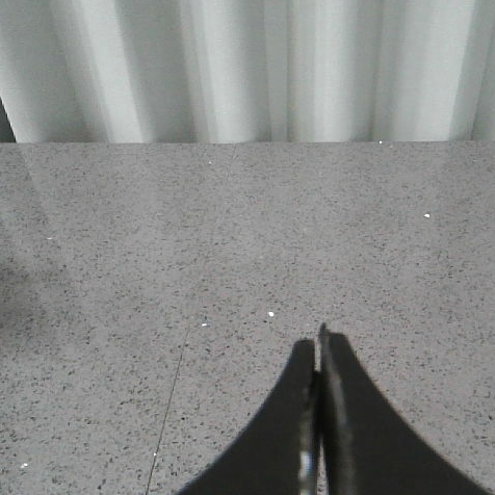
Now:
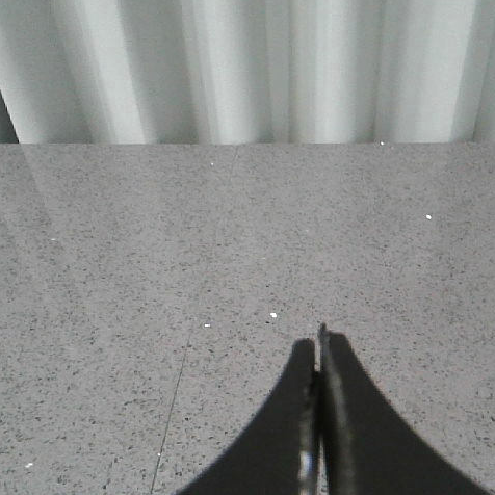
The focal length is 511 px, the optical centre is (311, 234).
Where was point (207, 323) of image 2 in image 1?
[204, 323]
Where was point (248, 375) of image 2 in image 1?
[244, 375]
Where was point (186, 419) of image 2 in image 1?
[182, 419]
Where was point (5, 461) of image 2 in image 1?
[0, 461]
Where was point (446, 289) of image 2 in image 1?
[444, 288]
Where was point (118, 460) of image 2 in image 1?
[113, 460]
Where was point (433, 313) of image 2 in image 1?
[431, 312]
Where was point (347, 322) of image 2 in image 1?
[345, 321]
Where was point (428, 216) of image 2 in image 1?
[427, 215]
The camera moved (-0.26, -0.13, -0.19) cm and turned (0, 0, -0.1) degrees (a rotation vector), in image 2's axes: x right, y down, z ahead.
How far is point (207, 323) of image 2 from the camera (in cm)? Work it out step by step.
In image 1: (204, 323)
Lens distortion: small
With the camera's turn undone = (204, 323) rotated by (0, 0, 0.1) degrees = (204, 323)
Shift in x = 204 - 207 = -3 px, too small to triangulate
Depth by eye ≈ 41.0 cm
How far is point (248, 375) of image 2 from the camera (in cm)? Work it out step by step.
In image 1: (244, 375)
Lens distortion: small
With the camera's turn undone = (244, 375) rotated by (0, 0, 0.1) degrees = (244, 375)
Shift in x = 244 - 248 = -4 px, too small to triangulate
Depth by eye ≈ 37.1 cm
